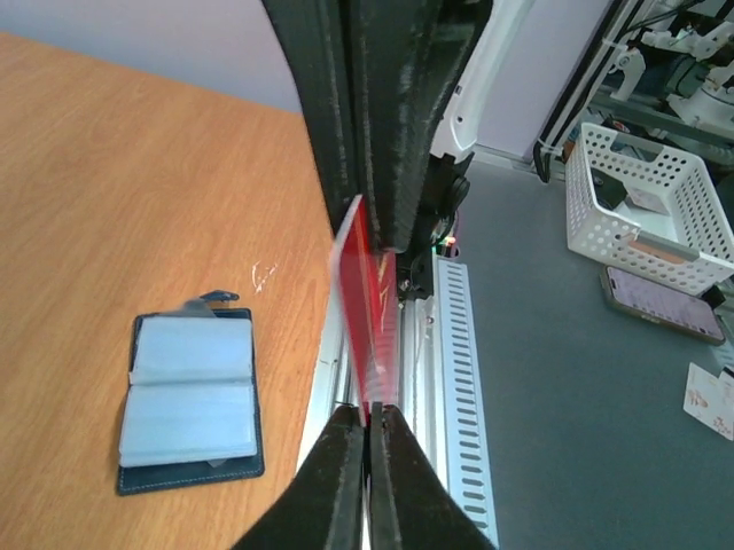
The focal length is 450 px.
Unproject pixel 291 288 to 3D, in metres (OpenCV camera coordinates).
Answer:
(-0.076, 0.018, 0.481)

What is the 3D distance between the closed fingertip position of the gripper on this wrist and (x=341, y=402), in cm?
32.3

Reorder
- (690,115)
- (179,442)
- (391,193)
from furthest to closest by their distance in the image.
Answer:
(690,115)
(179,442)
(391,193)

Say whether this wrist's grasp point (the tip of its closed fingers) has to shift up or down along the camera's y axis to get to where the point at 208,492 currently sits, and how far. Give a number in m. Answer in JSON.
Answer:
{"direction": "down", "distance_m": 0.129}

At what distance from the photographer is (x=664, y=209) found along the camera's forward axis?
770 mm

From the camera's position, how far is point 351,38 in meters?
0.078

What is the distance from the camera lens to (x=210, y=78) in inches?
29.10

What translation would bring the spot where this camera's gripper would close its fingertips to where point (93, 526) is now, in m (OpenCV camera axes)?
(-0.181, 0.136, 0.201)

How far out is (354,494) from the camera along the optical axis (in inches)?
2.73

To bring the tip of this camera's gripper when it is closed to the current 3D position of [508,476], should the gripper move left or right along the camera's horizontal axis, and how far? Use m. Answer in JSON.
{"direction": "right", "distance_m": 0.127}

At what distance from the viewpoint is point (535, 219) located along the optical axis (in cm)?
68.8

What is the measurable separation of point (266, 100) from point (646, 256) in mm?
629

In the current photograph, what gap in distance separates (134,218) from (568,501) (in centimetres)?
51.5

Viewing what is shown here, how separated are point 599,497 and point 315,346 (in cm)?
29.2

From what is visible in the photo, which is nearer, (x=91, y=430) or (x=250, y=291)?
(x=91, y=430)

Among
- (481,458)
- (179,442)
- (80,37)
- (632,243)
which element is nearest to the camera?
(179,442)

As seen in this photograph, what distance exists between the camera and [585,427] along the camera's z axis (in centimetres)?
44.7

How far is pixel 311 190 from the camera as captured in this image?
0.605 meters

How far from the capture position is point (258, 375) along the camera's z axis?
1.320ft

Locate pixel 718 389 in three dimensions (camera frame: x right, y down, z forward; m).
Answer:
(0.421, 0.139, 0.527)

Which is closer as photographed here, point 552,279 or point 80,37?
point 552,279

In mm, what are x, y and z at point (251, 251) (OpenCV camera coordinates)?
(-125, -23, 503)

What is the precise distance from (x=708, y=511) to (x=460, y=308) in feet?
0.970

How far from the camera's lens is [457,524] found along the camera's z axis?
55 millimetres

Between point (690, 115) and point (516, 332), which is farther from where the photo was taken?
point (690, 115)

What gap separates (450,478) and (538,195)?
1.702 ft

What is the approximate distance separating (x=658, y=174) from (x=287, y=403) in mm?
775
